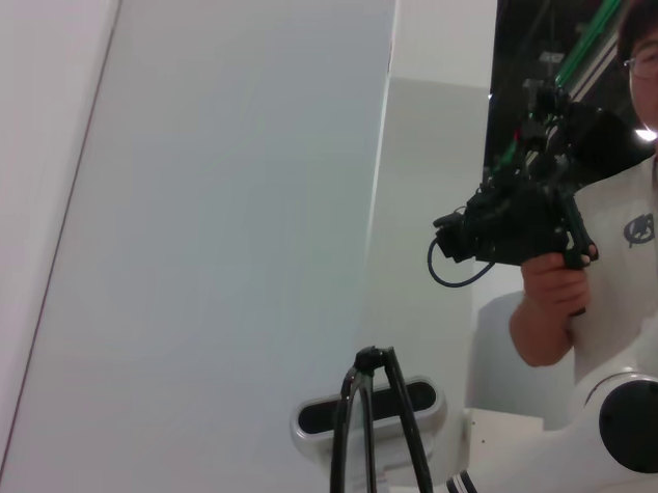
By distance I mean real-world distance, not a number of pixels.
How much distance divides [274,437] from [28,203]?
0.397m

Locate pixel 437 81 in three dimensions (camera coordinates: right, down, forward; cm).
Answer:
(31.0, -47.2, 182.2)

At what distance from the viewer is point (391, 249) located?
5.617ft

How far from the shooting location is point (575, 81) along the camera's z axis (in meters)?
3.198

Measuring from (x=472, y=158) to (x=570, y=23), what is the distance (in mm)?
1961

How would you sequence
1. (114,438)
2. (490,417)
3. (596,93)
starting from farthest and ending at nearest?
(596,93) > (490,417) > (114,438)

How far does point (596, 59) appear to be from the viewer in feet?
9.784

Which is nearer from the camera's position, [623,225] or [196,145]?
[196,145]

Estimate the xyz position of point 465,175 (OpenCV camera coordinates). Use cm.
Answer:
(37.6, -19.5, 175.2)

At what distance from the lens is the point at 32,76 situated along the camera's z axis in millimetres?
723

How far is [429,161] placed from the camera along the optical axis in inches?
69.54

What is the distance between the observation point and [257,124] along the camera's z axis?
33.57 inches

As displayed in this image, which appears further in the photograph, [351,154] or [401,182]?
[401,182]

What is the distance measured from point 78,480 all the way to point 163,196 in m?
0.359

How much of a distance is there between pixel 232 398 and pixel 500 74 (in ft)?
11.233

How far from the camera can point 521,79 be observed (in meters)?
3.741

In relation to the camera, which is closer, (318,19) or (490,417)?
(318,19)

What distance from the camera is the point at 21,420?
75.8cm

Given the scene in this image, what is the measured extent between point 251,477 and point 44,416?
0.260 meters

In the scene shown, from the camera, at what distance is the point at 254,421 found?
760mm

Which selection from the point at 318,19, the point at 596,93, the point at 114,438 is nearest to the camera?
the point at 114,438

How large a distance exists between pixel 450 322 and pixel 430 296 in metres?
0.086

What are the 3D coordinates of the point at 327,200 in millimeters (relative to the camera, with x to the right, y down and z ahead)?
(-2, -60, 828)
